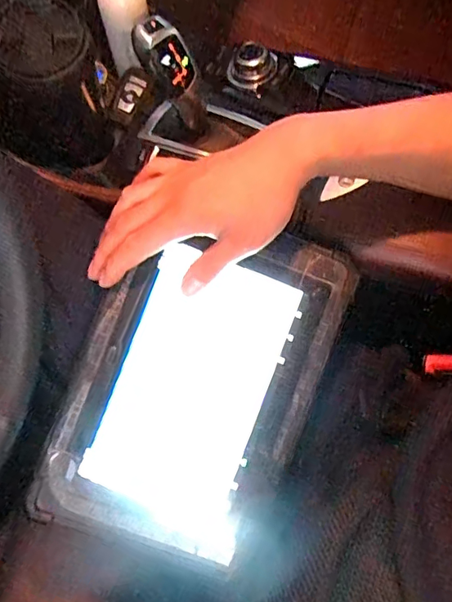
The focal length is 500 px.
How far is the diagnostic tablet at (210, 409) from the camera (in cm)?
44.0
